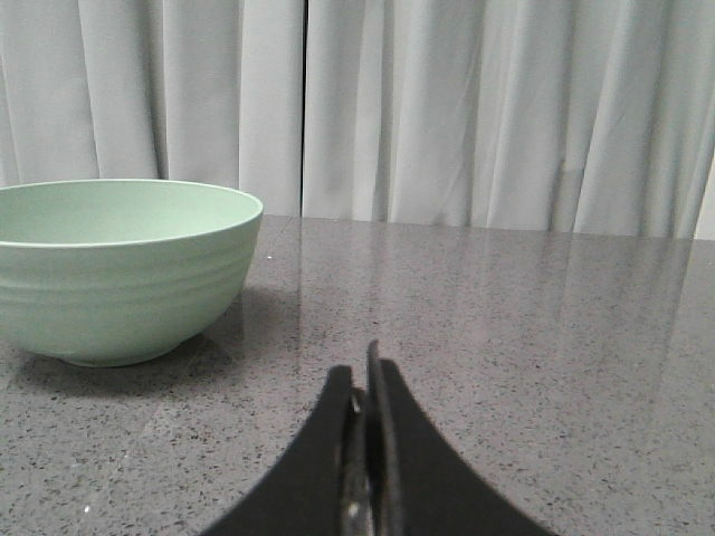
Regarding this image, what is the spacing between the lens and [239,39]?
74.0cm

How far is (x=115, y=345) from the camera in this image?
310mm

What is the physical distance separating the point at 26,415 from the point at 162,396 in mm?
69

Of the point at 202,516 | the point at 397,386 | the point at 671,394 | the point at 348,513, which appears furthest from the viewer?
the point at 671,394

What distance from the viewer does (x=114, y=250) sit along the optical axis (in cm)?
27.7

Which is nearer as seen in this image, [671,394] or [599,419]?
[599,419]

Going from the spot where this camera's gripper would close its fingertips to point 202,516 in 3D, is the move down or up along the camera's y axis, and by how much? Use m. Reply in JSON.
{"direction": "down", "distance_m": 0.080}

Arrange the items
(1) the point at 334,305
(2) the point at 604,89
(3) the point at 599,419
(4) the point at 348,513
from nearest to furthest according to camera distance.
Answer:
(4) the point at 348,513 < (3) the point at 599,419 < (1) the point at 334,305 < (2) the point at 604,89

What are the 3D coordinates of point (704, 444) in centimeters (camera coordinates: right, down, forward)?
(19.3, 10.5, 30.6)

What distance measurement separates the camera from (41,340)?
298 mm

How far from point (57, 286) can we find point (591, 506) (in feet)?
0.91

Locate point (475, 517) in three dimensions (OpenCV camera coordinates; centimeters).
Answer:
(1.4, 3.0, 6.3)

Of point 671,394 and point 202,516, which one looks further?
point 671,394

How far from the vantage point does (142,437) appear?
0.944 ft

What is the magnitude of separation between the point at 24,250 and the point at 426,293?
339mm

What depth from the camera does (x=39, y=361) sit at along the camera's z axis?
35.6 centimetres

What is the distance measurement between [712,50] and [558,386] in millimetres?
585

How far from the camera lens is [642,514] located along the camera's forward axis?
0.827 feet

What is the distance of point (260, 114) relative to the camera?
0.75 m

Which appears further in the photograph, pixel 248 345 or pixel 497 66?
pixel 497 66

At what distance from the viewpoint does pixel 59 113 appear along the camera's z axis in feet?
2.49

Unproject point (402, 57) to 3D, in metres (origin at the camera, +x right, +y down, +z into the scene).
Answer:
(0.064, -0.260, 0.726)

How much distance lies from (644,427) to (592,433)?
0.03 meters

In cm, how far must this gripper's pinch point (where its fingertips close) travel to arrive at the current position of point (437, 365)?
27.2

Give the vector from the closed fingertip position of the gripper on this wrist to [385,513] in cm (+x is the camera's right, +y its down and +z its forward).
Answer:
(0.1, 0.3, -4.2)

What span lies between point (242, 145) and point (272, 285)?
317 mm

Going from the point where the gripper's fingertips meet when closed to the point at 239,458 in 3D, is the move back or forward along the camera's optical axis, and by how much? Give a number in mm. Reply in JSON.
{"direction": "forward", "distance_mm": 159}
